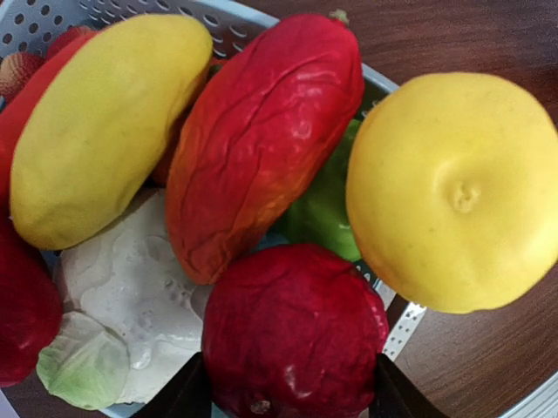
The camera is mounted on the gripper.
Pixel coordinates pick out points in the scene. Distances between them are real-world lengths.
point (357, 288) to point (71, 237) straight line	0.115 m
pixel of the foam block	foam block not found
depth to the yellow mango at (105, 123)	0.078 m
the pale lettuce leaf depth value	0.101 m
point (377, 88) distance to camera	0.109 m
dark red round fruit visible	true
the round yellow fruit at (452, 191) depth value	0.055 m
